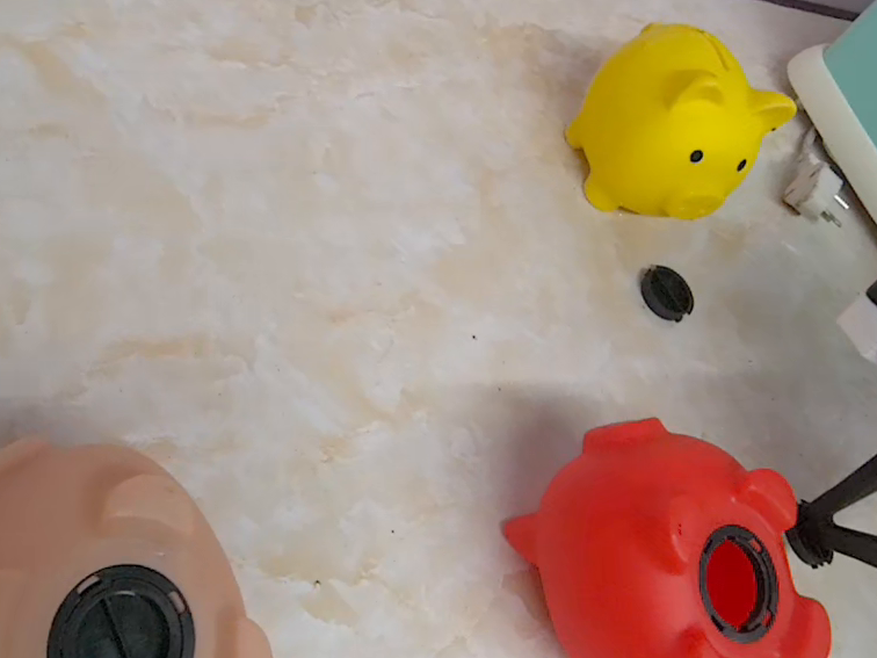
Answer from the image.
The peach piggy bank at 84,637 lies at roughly 0.232m from the camera.
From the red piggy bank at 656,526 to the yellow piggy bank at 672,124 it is 0.255m.
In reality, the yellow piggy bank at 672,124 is 0.109m wide.
